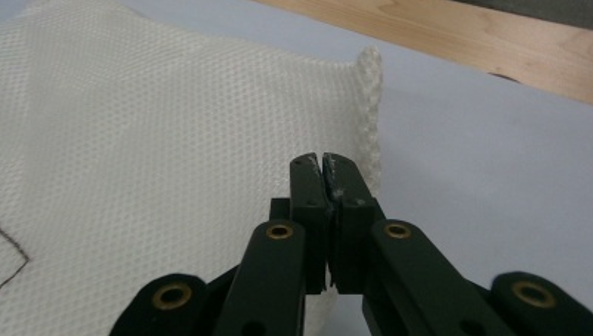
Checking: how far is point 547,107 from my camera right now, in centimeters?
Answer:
About 16.2 cm from the camera.
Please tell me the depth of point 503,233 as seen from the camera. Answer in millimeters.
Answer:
Approximately 134 mm.
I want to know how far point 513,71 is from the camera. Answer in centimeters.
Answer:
20.1 cm.
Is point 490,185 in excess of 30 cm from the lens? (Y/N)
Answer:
N
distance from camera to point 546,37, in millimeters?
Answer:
211 mm.
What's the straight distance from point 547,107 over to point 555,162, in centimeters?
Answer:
Roughly 3.3 cm.
